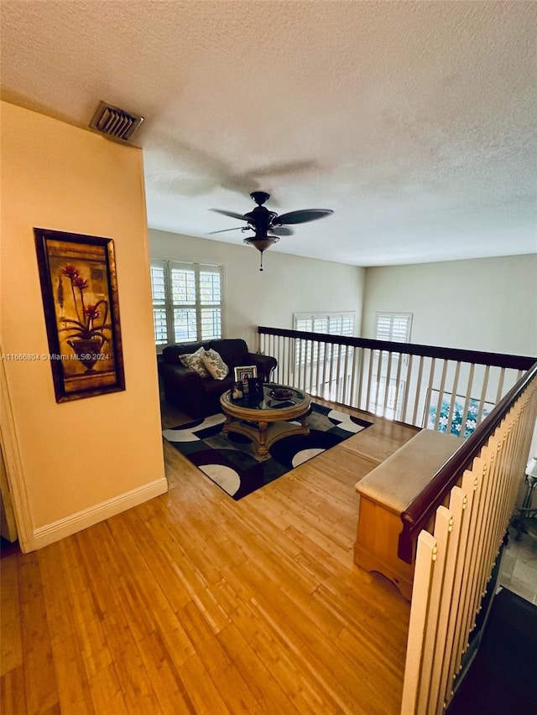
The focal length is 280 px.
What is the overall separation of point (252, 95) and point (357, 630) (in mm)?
2666

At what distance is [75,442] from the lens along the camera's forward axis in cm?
182

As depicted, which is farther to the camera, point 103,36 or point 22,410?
point 22,410

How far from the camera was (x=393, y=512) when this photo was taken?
143 cm

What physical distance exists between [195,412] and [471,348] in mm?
6161

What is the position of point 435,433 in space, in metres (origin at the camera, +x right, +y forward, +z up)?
(1.24, 2.06, -0.57)

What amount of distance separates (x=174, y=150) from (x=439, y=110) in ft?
5.31

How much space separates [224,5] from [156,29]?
0.95ft

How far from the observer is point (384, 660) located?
47.6 inches

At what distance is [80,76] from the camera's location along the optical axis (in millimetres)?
1276

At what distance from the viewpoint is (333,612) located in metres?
1.40

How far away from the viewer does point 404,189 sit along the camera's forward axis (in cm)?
255

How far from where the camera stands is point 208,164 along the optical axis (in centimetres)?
210

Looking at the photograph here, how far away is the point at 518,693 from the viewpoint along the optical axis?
113cm

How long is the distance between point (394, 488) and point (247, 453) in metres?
1.59

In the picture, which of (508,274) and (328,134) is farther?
(508,274)

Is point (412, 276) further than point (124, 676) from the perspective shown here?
Yes

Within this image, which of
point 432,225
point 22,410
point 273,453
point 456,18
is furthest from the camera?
point 432,225

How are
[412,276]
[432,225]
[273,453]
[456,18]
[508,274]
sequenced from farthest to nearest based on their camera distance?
[412,276] > [508,274] > [432,225] > [273,453] > [456,18]

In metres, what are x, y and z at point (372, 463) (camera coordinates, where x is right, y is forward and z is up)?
(0.99, 2.65, -1.02)

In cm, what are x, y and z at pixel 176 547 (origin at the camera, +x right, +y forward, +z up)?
(-58, 175, -120)

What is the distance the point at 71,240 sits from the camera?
1643 mm

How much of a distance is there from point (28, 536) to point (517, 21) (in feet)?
11.1
